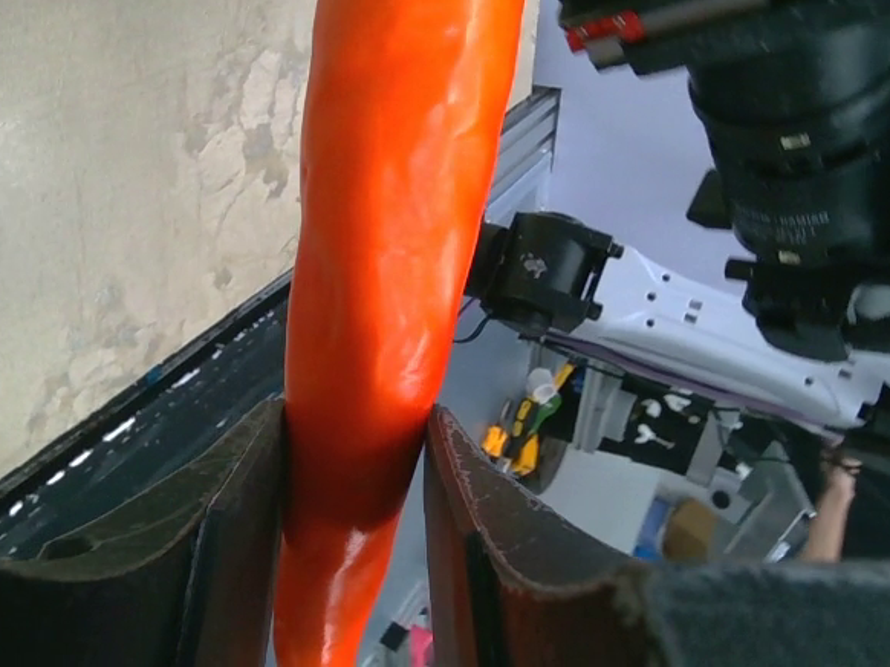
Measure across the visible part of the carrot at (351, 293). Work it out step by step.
Real size ~ 3.2 cm
Edge pixels: (293, 285), (456, 308)
Size in the image = sqrt((456 - 293)**2 + (308 - 285)**2) = 165 px
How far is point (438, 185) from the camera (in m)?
0.116
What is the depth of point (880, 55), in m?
0.170
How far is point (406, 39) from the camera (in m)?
0.106
